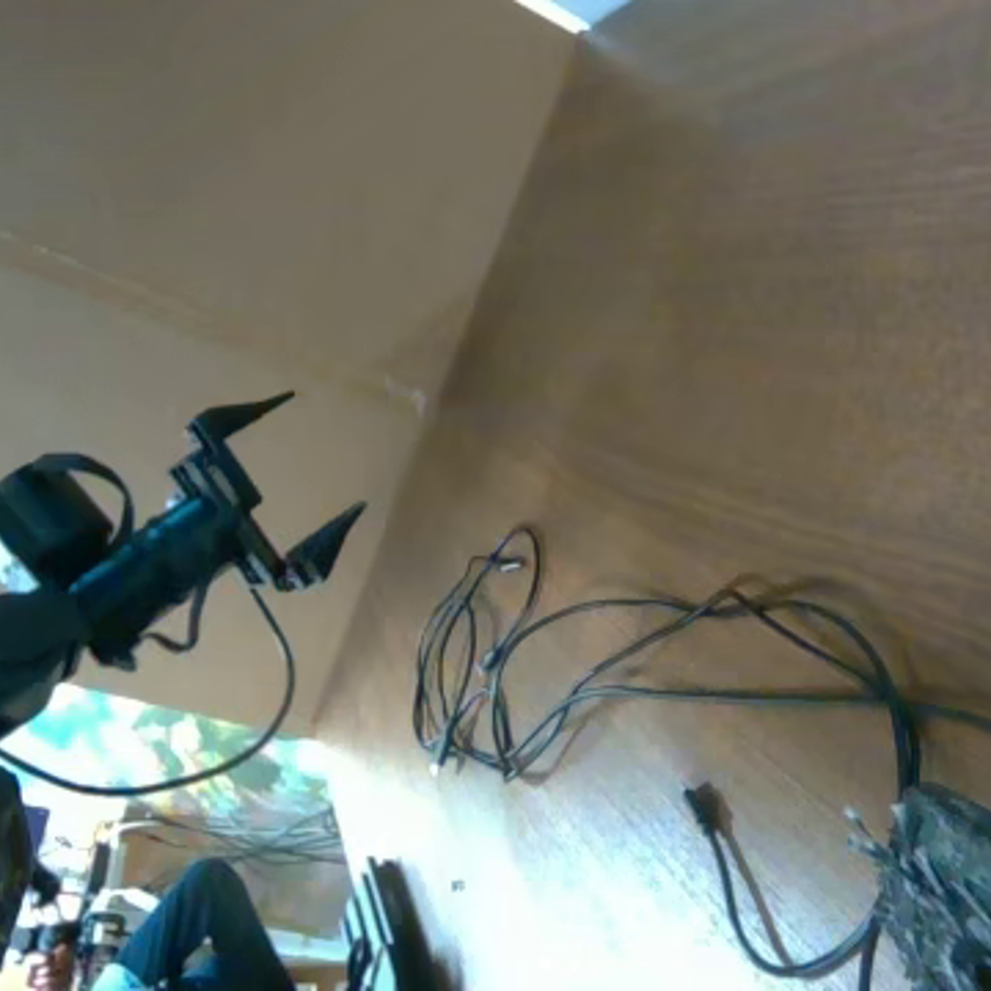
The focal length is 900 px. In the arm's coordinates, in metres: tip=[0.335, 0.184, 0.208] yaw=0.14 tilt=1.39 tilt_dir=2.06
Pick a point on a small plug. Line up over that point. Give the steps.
Small plug: at (703, 796)
Going straight down, the gripper lands: right of the picture
Gap right in the picture ≈ -0.200 m
Gap up in the picture ≈ 0.131 m
Picture right, in the arm's axes = (cos(yaw), sin(yaw)) = (cos(0.14), sin(0.14)) = (0.990, 0.140)
Picture up, in the arm's axes = (-sin(yaw), cos(yaw)) = (-0.140, 0.990)
Move = gap right × picture right + gap up × picture up = -0.200 × (0.990, 0.140) + 0.131 × (-0.140, 0.990) = (-0.216, 0.102) m
Goal = tip + move = (0.335, 0.184) + (-0.216, 0.102) = (0.119, 0.286) m
Length of the move = √((-0.216)² + 0.102²) = 0.239 m
Lined up before the move (within 0.02 m)? 0.239 ≥ 0.02, so no
